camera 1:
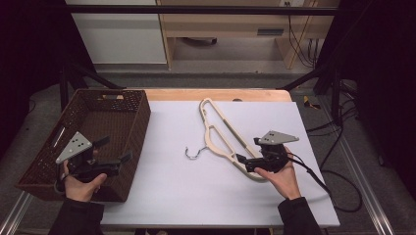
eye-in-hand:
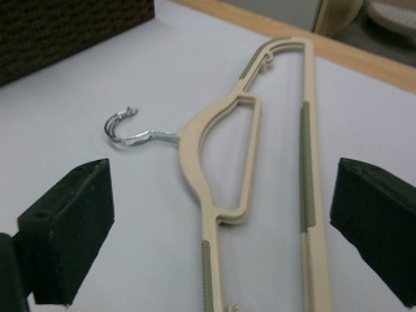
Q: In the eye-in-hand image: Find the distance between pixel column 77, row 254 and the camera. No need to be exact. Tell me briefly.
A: Close to 7 centimeters.
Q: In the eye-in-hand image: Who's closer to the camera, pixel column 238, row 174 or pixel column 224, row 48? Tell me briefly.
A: Pixel column 238, row 174.
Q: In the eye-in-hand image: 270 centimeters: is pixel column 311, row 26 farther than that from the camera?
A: no
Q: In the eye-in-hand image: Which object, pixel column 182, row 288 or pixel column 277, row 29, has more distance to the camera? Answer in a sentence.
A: Pixel column 277, row 29, it's more distant.
